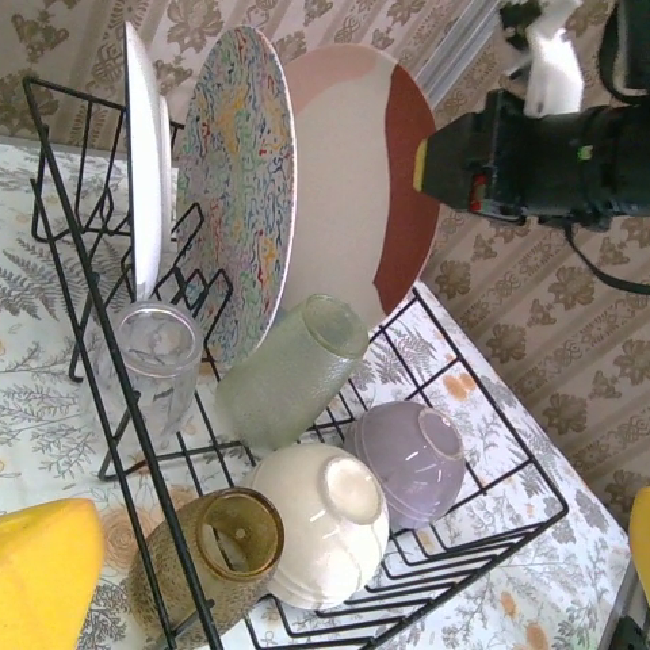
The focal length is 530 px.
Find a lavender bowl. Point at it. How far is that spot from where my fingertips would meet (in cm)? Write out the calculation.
Where the fingertips would meet: pixel (362, 518), depth ~ 9.4 cm
Lavender bowl: pixel (409, 461), depth ~ 42.5 cm
Forward = object depth - fingertip depth = 42.5 - 9.4 = 33.1 cm
Right of the fingertips ~ 4.4 cm
Down from the fingertips ~ 7.5 cm
Straight-line distance = sqrt(forward**2 + right**2 + down**2) = sqrt(33.1**2 + 4.4**2 + 7.5**2) = 34.2 cm
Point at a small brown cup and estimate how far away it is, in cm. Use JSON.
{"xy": [220, 542], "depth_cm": 26.5}
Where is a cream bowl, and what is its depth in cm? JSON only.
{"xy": [321, 522], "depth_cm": 32.9}
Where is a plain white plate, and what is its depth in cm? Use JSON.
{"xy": [145, 149], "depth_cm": 30.2}
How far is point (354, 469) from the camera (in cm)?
36.4
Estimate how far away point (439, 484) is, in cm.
42.6
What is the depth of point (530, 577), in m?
0.542
